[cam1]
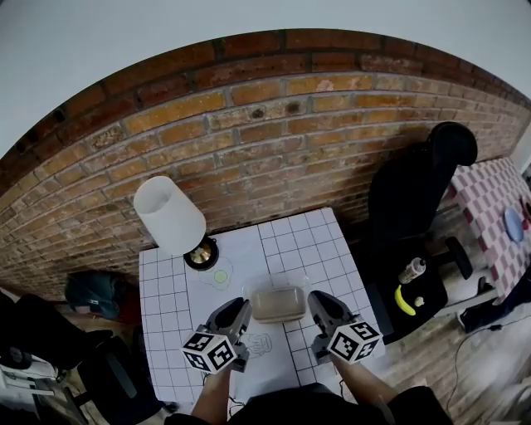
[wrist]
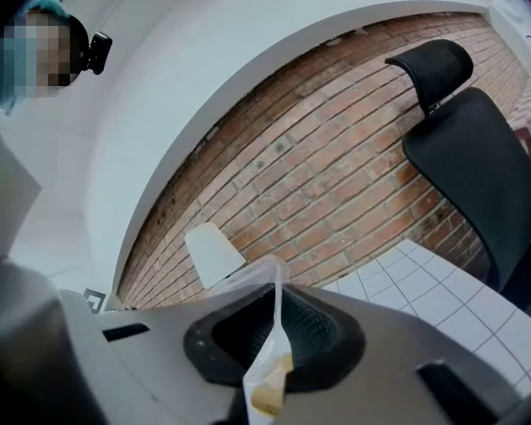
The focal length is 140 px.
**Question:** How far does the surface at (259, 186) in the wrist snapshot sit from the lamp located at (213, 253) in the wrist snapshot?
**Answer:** The distance from the lamp located at (213, 253) in the wrist snapshot to the surface at (259, 186) in the wrist snapshot is 25.9 centimetres.

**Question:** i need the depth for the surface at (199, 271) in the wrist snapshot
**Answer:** In camera coordinates, the surface at (199, 271) in the wrist snapshot has a depth of 40.8 centimetres.

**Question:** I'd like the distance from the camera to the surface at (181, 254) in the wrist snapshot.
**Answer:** The camera sees the surface at (181, 254) in the wrist snapshot at a depth of 67.8 centimetres.

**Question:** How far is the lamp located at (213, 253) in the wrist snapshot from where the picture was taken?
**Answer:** Looking through the camera, the lamp located at (213, 253) in the wrist snapshot is about 40.9 centimetres away.

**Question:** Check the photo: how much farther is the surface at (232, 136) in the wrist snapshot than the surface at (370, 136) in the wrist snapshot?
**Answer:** Depth-wise, the surface at (232, 136) in the wrist snapshot exceeds the surface at (370, 136) in the wrist snapshot by 16.2 centimetres.

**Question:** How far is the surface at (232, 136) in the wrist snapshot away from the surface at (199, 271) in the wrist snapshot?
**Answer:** The Euclidean distance from the surface at (232, 136) in the wrist snapshot to the surface at (199, 271) in the wrist snapshot measures 48.1 centimetres.

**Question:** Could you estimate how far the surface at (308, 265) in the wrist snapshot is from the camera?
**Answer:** The estimated depth of the surface at (308, 265) in the wrist snapshot from the camera is 45.0 centimetres.

